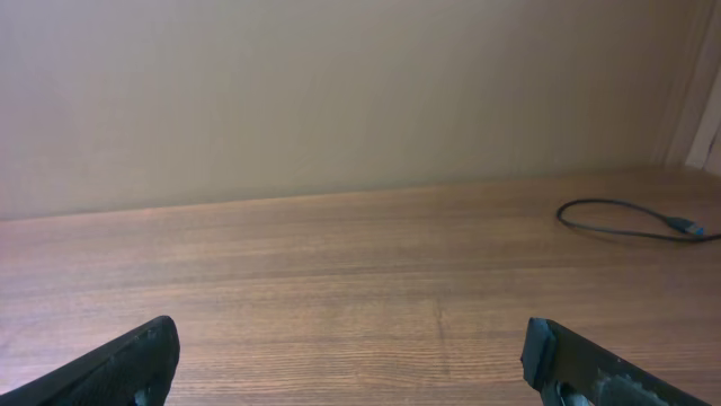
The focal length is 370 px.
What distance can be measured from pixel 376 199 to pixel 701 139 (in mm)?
541

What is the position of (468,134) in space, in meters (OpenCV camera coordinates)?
(0.186, -0.113, 0.609)

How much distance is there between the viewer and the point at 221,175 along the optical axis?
0.64 meters

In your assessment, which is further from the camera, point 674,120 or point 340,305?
point 674,120

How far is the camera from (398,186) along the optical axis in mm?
644

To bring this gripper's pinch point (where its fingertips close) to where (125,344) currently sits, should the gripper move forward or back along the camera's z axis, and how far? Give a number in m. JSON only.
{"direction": "back", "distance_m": 0.021}

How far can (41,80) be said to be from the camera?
57.4 cm

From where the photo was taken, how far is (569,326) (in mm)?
327

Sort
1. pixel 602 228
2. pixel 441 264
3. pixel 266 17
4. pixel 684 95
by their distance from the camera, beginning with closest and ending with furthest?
pixel 441 264, pixel 602 228, pixel 266 17, pixel 684 95

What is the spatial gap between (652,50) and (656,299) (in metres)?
0.42

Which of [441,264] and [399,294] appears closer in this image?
[399,294]

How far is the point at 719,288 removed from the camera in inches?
13.83

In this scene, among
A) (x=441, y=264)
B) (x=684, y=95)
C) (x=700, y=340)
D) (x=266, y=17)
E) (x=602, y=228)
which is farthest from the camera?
(x=684, y=95)

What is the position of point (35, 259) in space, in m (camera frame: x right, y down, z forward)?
(-0.469, 0.084, 0.528)

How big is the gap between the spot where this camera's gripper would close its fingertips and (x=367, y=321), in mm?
274

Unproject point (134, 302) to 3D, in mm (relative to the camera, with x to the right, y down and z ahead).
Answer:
(-255, 115, 416)

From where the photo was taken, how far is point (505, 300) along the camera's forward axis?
0.36 metres

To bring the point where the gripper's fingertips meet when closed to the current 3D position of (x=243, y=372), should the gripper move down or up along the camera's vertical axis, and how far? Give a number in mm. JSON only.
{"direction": "down", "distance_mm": 112}

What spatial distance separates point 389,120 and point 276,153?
19.9 cm

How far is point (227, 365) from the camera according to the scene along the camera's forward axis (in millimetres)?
323

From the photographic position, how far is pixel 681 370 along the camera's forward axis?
278 millimetres

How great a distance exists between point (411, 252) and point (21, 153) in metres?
0.69

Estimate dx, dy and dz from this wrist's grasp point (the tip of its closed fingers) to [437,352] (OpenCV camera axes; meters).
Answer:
(0.070, 0.095, 0.220)

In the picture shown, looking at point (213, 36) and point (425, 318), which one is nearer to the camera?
point (425, 318)

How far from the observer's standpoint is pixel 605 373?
0.07 m

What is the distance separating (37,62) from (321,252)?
53.8 cm

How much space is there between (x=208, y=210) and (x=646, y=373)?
63.7 centimetres
